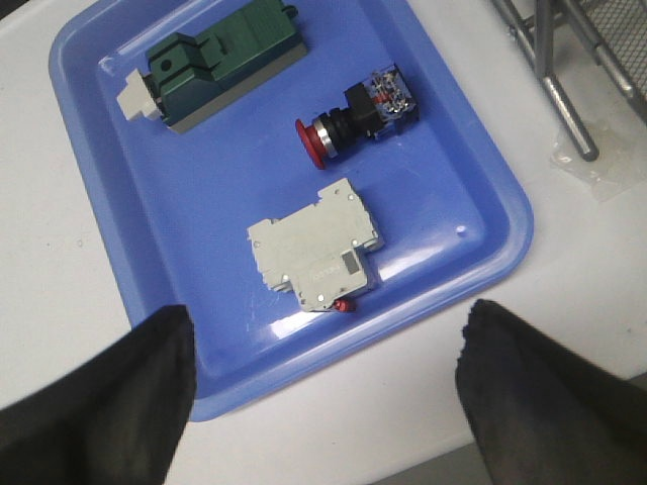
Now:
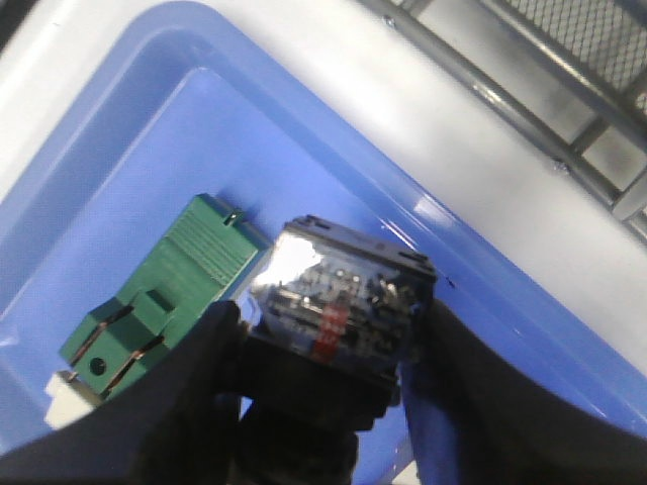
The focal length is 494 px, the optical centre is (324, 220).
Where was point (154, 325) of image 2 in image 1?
[210, 60]
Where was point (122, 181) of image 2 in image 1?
out of view
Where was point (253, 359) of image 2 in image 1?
out of view
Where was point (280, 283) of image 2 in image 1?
out of view
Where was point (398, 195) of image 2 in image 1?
[400, 22]
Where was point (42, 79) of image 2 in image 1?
out of view
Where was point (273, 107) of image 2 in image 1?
out of view
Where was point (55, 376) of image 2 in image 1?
[137, 69]
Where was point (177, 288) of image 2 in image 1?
[234, 42]
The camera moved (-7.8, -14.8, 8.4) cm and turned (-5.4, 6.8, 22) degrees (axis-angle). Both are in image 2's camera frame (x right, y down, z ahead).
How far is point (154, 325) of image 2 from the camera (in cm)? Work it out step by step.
Same point in image 1: (210, 60)
Lens distortion: small
With the camera's turn undone = (210, 60) rotated by (5.4, -6.8, -22) degrees = (77, 71)
Shift in y = 71 - 325 = -254 px
Pixels from centre = 71 - 220 = -149 px
Depth = (focal length * move down - pixels from centre * move ahead) / shift = (494 * (-14.8) - (-149) * 8.4) / (-254) = (-7311.2 - (-1251.6)) / (-254) = -6059.6 / (-254) = 23.9 cm
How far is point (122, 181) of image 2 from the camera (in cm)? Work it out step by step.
Same point in image 1: out of view, so can't triangulate
Depth: about 27.7 cm
